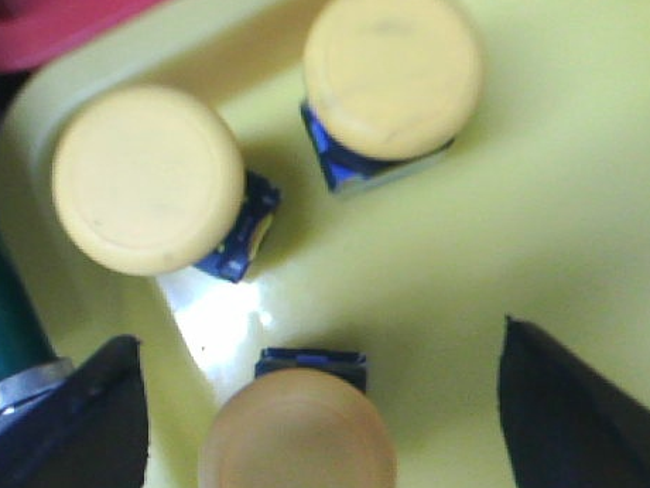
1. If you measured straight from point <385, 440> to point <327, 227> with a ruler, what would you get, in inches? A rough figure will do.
Between point <385, 440> and point <327, 227>, the distance is 4 inches.
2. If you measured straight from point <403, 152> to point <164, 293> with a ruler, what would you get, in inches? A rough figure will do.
Between point <403, 152> and point <164, 293>, the distance is 4 inches.
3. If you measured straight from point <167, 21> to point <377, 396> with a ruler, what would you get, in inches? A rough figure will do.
Between point <167, 21> and point <377, 396>, the distance is 5 inches.
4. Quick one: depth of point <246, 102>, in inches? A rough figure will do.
Relative to the camera, point <246, 102> sits at a depth of 9 inches.
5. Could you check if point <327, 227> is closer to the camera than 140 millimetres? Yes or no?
No.
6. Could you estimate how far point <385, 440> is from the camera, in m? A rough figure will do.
From the lens, point <385, 440> is about 0.14 metres away.
